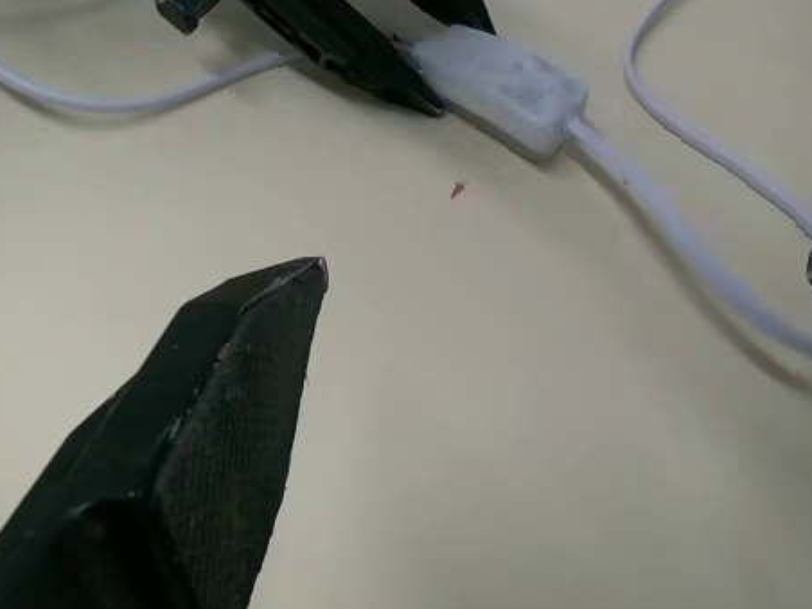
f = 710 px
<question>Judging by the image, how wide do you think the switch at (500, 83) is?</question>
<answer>Close to 3 centimetres.</answer>
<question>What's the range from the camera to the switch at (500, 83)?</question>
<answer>22 centimetres or so.</answer>
